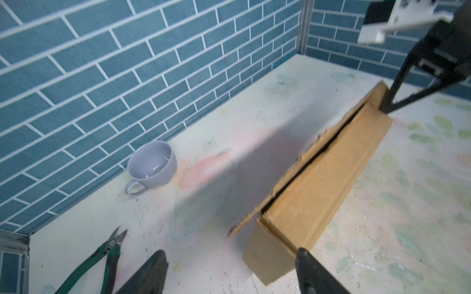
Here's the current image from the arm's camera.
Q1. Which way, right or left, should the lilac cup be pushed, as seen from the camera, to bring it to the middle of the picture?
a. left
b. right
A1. b.

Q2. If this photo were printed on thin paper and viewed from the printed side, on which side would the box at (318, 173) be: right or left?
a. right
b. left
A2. a.

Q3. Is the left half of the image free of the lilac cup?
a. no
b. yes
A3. a.

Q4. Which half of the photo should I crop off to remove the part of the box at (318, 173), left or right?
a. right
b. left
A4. a.

